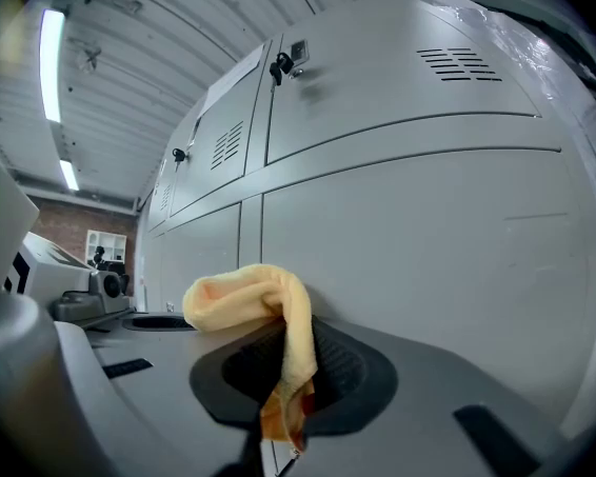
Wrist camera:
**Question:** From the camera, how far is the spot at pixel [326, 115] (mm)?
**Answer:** ~119 millimeters

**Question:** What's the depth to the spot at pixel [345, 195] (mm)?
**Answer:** ~103 millimeters

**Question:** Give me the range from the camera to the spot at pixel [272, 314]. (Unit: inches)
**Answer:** ~4.2 inches

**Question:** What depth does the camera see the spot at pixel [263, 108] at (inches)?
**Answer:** ~6.7 inches

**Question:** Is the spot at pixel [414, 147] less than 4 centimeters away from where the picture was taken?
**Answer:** nope

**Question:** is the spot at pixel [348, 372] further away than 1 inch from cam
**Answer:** yep

